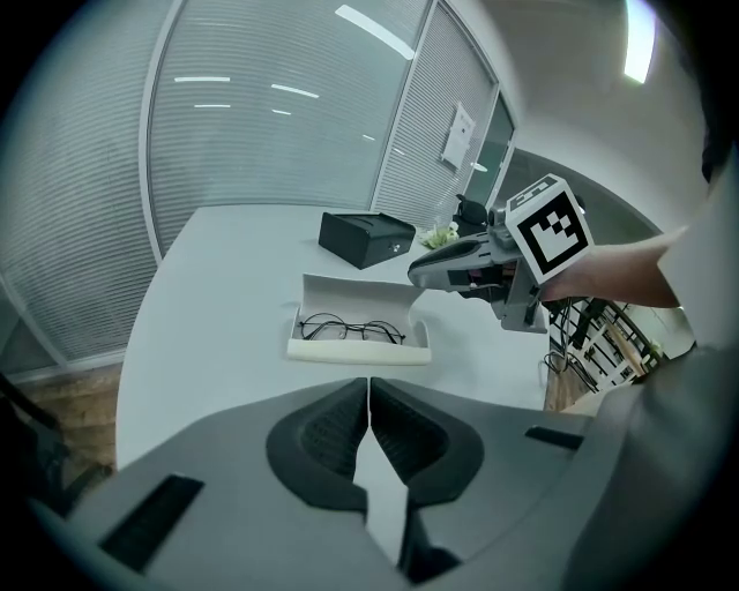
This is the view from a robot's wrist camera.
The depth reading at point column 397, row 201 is one hundred eighteen centimetres.
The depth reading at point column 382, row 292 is twenty-four centimetres.
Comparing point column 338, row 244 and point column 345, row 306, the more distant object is point column 338, row 244.
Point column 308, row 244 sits forty-one centimetres from the camera.
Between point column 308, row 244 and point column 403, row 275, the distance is twenty-five centimetres.
